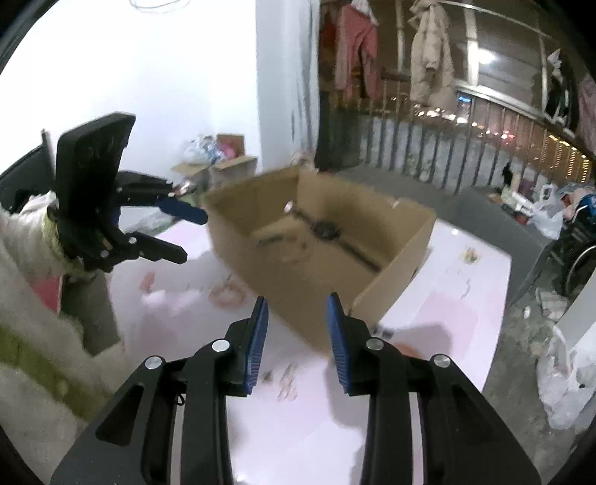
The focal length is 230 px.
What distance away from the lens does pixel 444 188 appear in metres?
1.85

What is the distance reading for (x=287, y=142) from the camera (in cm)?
145.2

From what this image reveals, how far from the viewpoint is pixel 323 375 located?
0.23 meters

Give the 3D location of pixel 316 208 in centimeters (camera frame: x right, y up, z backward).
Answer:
(4.4, 7.9, -46.7)

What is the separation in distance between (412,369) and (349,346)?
26mm

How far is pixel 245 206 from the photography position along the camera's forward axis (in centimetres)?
41.7

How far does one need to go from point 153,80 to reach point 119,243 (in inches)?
64.12

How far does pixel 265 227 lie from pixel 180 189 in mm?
1060

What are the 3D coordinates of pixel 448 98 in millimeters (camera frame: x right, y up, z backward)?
(1104, 1064, -1108)

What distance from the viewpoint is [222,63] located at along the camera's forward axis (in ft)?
3.75

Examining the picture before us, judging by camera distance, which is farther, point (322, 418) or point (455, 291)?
point (455, 291)

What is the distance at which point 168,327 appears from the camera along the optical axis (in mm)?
277

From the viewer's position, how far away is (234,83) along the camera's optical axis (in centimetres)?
118.9

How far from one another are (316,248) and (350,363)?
341 mm

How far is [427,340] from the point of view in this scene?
247mm

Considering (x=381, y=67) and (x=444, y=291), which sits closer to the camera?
(x=444, y=291)

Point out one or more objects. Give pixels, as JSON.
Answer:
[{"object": "pinkish ring-like bracelet", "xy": [227, 293]}]

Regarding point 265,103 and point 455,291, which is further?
point 265,103
